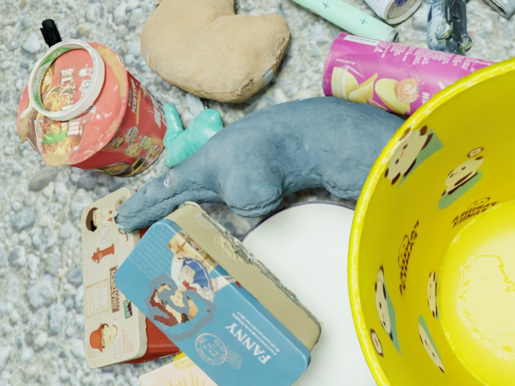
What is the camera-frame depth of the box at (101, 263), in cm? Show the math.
Edges: (96, 200), (140, 363)
Actual size across the view ≈ 17.5 cm
Size in the image = sqrt((140 - 96)^2 + (363 - 200)^2) = 169 px
Focal length ≈ 580 px
Depth = focal length * actual size / size in the image = 580 * 17.5 / 169 = 60.1 cm
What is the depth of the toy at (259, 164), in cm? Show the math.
Edges: (115, 219), (402, 120)
Actual size across the view ≈ 28.9 cm
Size in the image = sqrt((402 - 115)^2 + (219 - 120)^2) = 304 px
Depth = focal length * actual size / size in the image = 580 * 28.9 / 304 = 55.1 cm
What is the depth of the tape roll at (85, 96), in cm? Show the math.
Edges: (67, 40), (67, 120)
Actual size across the view ≈ 8.3 cm
Size in the image = 120 - 40 = 80 px
Depth = focal length * actual size / size in the image = 580 * 8.3 / 80 = 60.2 cm
